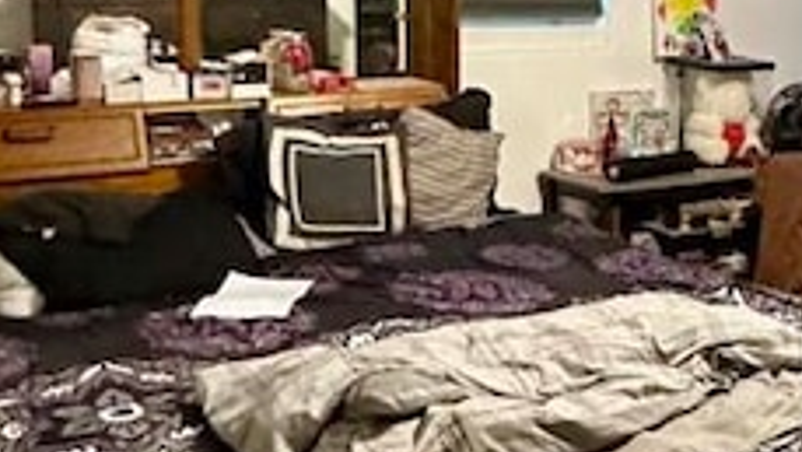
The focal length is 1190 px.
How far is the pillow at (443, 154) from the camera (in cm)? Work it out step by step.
Edges: (457, 95), (455, 230)
Physical span ≈ 38.9 cm
Span in the image = √((457 - 455)² + (230 - 95)²) = 135 px
Depth = focal length · physical span / span in the image = 1190 · 38.9 / 135 = 342.9 cm
